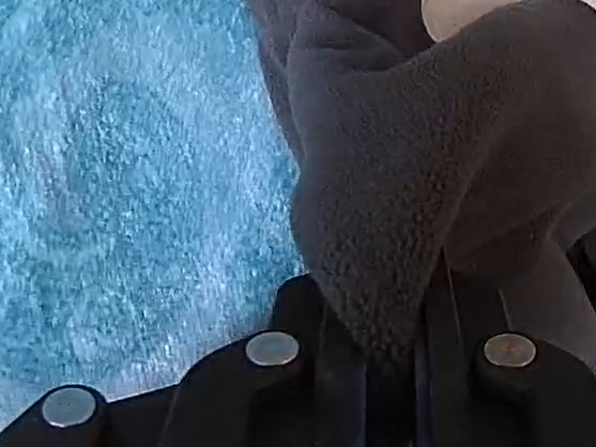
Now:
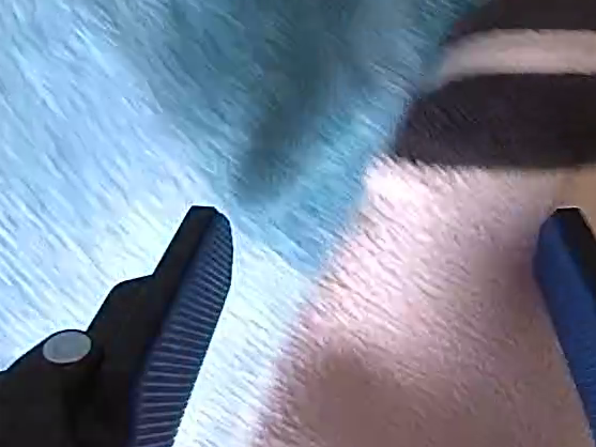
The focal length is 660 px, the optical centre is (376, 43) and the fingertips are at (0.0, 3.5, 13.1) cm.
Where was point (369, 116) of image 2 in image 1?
[9, 186]
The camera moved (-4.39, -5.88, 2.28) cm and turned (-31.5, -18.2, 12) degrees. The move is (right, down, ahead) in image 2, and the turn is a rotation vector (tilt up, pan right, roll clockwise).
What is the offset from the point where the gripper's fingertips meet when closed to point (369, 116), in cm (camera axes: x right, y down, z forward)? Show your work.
Same point in image 1: (9, 186)
Lens distortion: too large to triangulate
Depth by eye: about 16.2 cm
Right of the camera = (x - centre x) * depth / focal length = (369 - 376) * 16.2 / 660 = -0.2 cm
Down from the camera = (y - centre y) * depth / focal length = (116 - 43) * 16.2 / 660 = 1.8 cm
From the fingertips = (right, down, depth) - fingertips = (-0.2, 1.8, 16.2) - (0.0, 3.5, 13.1) = (-0.2, -1.7, 3.1) cm
Between the fingers? no
